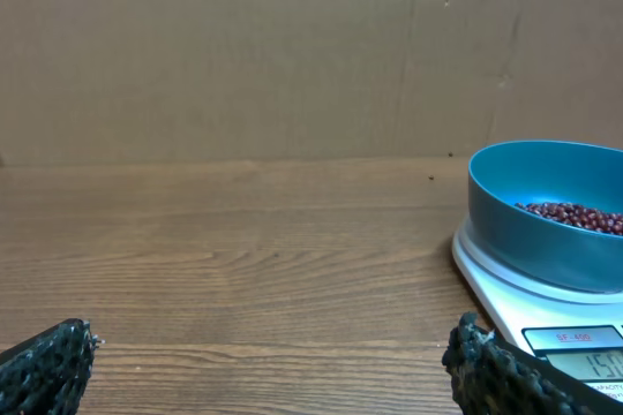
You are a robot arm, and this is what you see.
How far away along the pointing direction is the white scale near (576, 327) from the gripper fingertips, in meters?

0.134 m

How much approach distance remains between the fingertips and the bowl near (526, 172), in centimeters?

28.0 cm

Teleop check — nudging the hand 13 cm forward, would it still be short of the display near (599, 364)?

No

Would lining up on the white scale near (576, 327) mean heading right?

Yes

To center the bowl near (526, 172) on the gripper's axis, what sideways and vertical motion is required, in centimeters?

Right: 25.0 cm, then down: 5.9 cm

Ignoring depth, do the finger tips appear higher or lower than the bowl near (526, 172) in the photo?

Lower

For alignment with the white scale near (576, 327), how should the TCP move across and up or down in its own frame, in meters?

Right: 0.219 m, then down: 0.125 m

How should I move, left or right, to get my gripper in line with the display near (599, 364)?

Right

